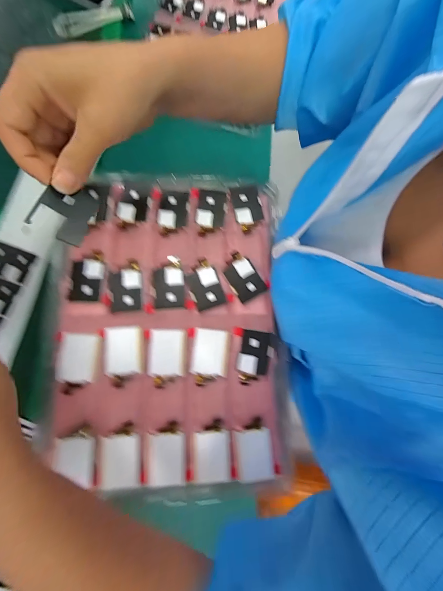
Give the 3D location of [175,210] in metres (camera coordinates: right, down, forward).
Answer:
(-0.054, -0.099, 0.281)

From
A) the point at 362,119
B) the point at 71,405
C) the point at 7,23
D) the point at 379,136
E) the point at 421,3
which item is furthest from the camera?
the point at 7,23

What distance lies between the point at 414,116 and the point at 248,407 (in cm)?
25.5

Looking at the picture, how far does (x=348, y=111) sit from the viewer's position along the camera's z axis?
0.727 ft

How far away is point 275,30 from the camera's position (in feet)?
0.771

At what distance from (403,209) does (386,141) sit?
0.068m

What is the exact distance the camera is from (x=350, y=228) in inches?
7.83

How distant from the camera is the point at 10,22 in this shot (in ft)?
1.243

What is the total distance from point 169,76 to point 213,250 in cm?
15.2

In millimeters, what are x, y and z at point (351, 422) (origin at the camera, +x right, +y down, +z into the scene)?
(80, 78, 149)

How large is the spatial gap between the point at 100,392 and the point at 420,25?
383 mm

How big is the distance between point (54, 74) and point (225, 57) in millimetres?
134

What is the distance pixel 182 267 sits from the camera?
0.270 m

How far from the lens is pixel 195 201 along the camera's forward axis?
284 millimetres

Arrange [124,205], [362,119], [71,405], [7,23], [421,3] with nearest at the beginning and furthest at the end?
1. [421,3]
2. [362,119]
3. [71,405]
4. [124,205]
5. [7,23]

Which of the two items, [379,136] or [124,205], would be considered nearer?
[379,136]

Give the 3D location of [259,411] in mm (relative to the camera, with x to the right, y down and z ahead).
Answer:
(39, 122, 253)

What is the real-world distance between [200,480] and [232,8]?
2.445ft

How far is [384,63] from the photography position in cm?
17.9

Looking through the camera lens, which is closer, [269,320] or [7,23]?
[269,320]

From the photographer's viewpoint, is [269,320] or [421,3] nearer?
[421,3]

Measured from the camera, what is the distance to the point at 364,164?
0.140m

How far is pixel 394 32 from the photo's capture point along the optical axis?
0.165m
